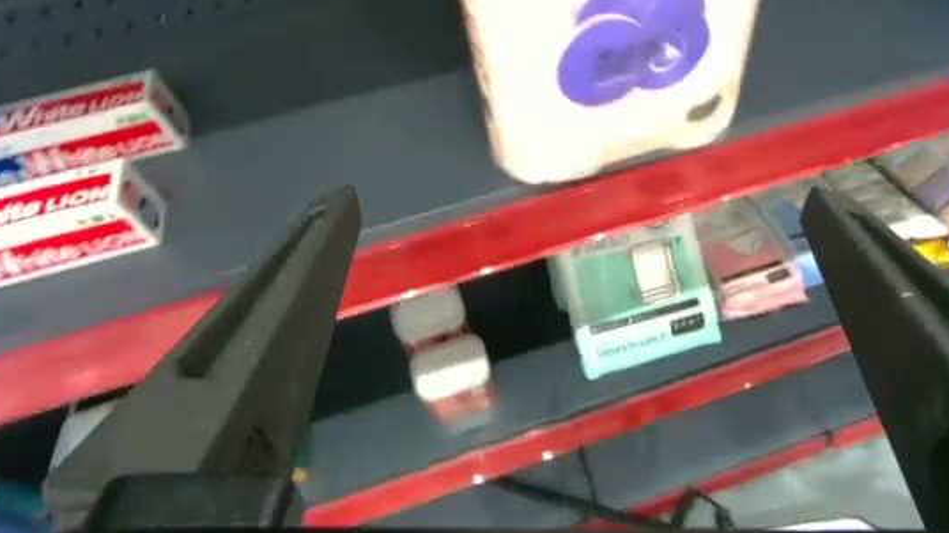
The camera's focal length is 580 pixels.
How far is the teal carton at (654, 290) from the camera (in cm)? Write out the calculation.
Actual span ≈ 17.1 cm
Edge pixels: (569, 316), (705, 276)
Apparent span = sqrt((705 - 569)^2 + (316 - 276)^2) = 142 px
Distance = focal length * actual span / apparent span = 580 * 17.1 / 142 = 69.8 cm
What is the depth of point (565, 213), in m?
0.358
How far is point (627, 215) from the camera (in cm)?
37.1
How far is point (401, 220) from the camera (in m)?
0.344
